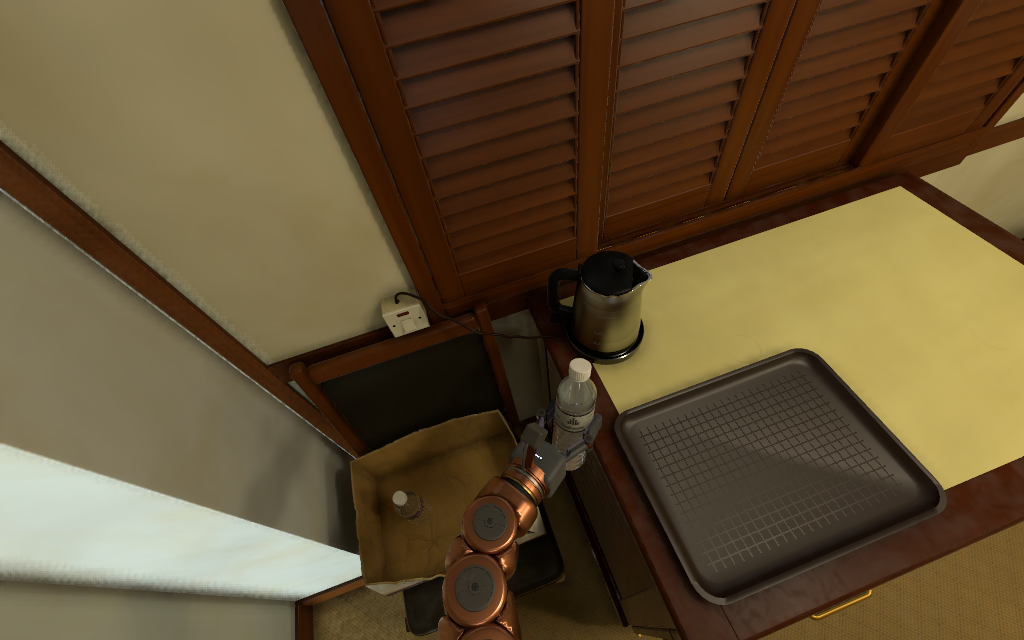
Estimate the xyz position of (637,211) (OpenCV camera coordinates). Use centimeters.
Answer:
(30.9, -26.7, 101.5)

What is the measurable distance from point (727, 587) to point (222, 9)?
1.053 metres

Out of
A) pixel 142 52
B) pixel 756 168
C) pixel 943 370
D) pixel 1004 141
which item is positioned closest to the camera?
pixel 142 52

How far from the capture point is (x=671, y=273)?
1.030 metres

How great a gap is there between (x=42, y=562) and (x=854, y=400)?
4.736 feet

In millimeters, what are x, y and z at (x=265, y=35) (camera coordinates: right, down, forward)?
(-313, -362, 525)

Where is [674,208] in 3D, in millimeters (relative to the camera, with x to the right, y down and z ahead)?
(413, -284, 1049)

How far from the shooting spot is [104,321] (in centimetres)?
63.9

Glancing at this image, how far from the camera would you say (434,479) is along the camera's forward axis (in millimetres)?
1239

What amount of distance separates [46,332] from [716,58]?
114.7 cm

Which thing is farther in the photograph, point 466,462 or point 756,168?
point 466,462

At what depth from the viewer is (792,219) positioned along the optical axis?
1.091 meters

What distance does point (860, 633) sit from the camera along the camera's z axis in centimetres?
126.9

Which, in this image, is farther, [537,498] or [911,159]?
[911,159]

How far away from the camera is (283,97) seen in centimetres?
58.1

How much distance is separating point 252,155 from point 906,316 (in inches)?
50.86

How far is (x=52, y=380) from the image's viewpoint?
53.4 cm

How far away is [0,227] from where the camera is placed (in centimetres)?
53.3

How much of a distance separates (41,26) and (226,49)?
17.4 centimetres

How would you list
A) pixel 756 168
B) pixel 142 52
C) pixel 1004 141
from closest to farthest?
1. pixel 142 52
2. pixel 756 168
3. pixel 1004 141

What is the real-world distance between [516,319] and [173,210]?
30.04 inches

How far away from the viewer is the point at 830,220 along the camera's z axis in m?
1.074

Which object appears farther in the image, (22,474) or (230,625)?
(230,625)
